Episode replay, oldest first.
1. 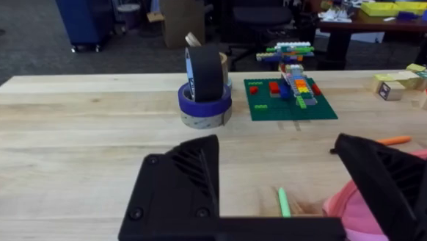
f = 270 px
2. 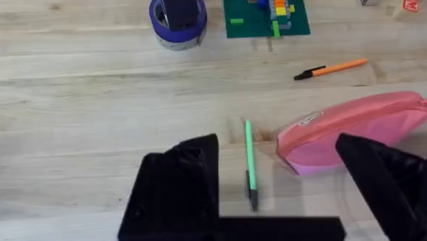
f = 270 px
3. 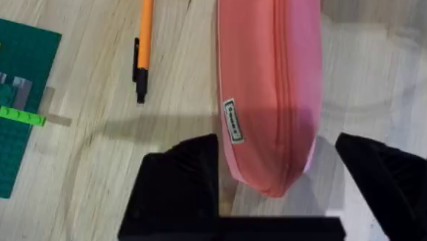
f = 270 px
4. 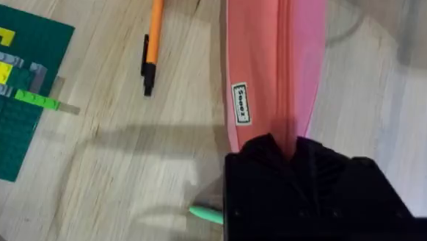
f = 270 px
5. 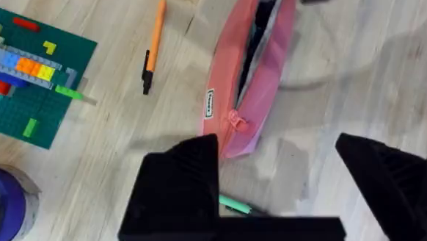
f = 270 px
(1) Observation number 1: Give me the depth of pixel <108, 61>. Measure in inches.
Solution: 116.4 inches
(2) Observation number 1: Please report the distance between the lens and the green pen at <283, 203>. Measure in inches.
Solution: 13.4 inches
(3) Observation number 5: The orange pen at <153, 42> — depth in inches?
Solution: 15.0 inches
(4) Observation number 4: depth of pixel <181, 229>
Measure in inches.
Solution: 10.2 inches
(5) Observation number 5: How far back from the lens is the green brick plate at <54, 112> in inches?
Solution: 14.3 inches
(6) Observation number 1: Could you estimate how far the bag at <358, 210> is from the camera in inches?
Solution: 11.0 inches
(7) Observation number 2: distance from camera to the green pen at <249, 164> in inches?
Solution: 16.9 inches
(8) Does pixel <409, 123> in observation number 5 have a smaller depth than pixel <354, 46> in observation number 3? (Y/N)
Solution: N
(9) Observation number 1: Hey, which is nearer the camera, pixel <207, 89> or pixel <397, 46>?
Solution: pixel <207, 89>
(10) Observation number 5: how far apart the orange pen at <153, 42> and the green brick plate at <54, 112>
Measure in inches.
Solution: 6.5 inches
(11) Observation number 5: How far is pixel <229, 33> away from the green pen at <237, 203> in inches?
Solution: 8.5 inches
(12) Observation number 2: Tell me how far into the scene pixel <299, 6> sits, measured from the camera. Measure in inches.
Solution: 20.8 inches
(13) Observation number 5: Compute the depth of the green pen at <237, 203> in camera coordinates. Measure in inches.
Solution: 13.7 inches
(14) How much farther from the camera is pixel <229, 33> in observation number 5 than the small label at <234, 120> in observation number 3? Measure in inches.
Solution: 4.0 inches
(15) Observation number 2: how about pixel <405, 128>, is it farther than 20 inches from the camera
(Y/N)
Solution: N
